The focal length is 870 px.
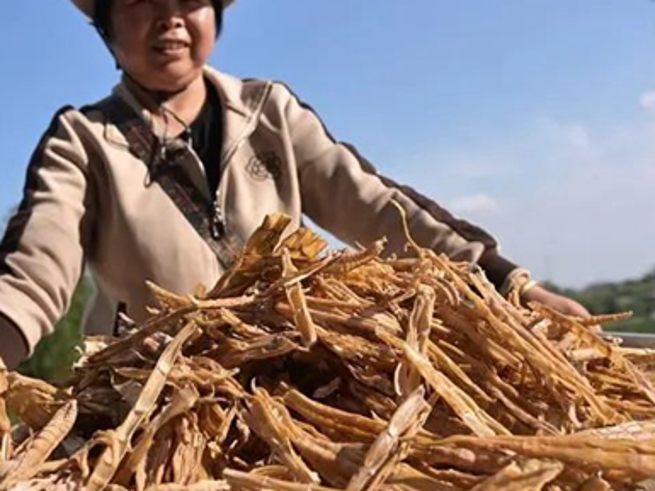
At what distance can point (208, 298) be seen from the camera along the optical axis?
2.48ft

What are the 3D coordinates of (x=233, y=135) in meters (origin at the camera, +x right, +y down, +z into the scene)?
(-0.19, -0.22, 1.74)

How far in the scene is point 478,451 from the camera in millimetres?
565

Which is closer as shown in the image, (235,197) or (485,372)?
(485,372)

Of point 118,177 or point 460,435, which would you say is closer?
point 460,435

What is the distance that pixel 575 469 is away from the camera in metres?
0.56

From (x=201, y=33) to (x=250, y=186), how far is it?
12.7 inches

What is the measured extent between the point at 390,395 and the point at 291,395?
0.07 meters

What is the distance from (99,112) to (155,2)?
245mm

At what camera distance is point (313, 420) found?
0.62 m

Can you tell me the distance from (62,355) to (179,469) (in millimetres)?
5988

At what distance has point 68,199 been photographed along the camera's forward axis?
62.9 inches

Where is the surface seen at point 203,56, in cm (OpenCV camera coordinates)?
(-25, -39, 176)

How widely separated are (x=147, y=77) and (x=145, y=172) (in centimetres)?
21

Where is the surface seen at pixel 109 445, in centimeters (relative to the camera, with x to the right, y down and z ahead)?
(-14, 13, 55)

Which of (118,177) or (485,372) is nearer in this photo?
(485,372)

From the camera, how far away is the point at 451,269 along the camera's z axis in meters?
0.76

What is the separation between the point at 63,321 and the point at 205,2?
489 centimetres

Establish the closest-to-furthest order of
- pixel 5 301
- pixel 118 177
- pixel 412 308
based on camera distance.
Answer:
pixel 412 308 < pixel 5 301 < pixel 118 177

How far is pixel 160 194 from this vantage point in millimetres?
1664

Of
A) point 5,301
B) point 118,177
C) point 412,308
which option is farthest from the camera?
point 118,177

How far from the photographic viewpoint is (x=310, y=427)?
2.01 feet

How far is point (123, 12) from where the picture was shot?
1706 mm
